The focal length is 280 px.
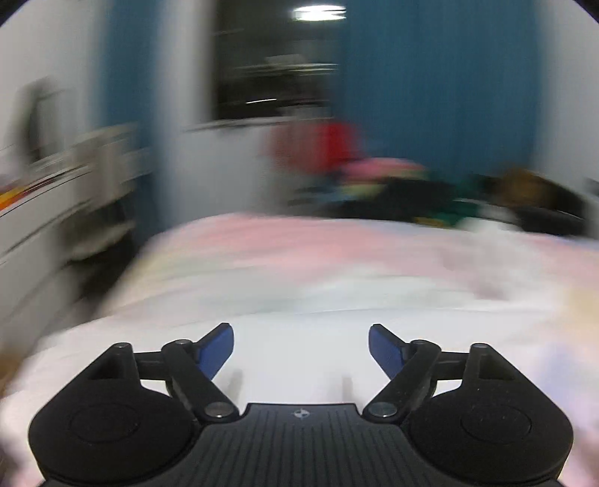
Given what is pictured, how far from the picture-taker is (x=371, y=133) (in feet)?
4.96

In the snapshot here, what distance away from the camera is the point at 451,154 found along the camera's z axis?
1570 mm

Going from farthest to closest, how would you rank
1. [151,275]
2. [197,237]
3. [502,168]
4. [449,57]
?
[502,168], [449,57], [197,237], [151,275]

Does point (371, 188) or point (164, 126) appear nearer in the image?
point (371, 188)

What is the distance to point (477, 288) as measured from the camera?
44.7 centimetres

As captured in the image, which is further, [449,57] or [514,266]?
[449,57]

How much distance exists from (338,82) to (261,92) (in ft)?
1.77

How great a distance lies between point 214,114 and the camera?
159.7 cm

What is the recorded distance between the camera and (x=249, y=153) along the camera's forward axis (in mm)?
1678

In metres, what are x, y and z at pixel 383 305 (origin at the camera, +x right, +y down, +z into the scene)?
(0.123, 0.070, 0.408)

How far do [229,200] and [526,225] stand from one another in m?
1.78

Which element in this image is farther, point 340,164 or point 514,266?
point 340,164

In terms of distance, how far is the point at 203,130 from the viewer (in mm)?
1616

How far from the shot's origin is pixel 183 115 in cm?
156.5

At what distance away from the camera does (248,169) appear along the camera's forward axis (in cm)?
172.4

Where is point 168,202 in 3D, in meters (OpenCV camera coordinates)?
(-0.963, -0.406, 1.823)

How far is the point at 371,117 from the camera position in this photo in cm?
146.5

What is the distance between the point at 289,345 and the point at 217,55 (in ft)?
6.44

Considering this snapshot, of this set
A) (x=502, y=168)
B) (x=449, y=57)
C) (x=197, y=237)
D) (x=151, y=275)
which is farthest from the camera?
(x=502, y=168)

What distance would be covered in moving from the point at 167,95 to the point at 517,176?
2362 millimetres

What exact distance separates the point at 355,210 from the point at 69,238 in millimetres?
1507

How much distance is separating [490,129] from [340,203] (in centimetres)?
125.5

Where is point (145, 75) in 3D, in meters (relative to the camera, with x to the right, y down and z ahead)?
(-1.027, -1.198, 1.314)
